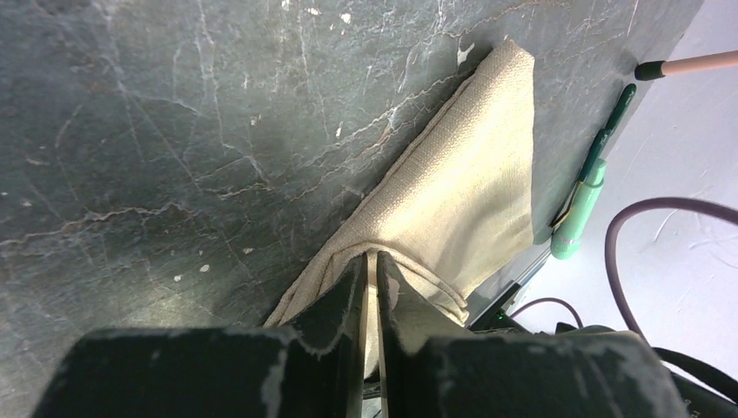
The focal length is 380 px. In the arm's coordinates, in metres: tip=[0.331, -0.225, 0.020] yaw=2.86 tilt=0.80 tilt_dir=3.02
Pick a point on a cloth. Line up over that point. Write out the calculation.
Cloth: at (444, 212)
Where the gripper would land: (348, 240)
Offset right in the image ≈ 0.057 m
Offset up in the image ≈ -0.018 m (as if seen from straight overhead; perspective puts the point's pixel above the landing spot)
Image right, in the arm's axes = (cos(yaw), sin(yaw)) = (cos(2.86), sin(2.86)) = (-0.961, 0.278)
Image up, in the arm's axes = (-sin(yaw), cos(yaw)) = (-0.278, -0.961)
Move = offset right × image right + offset up × image up = 0.057 × (-0.961, 0.278) + (-0.018) × (-0.278, -0.961) = (-0.050, 0.033) m
Target = tip + move = (0.331, -0.225) + (-0.050, 0.033) = (0.281, -0.192) m
Distance to move = √((-0.050)² + 0.033²) = 0.060 m
Lined up already (within 0.02 m)? 0.060 ≥ 0.02, so no
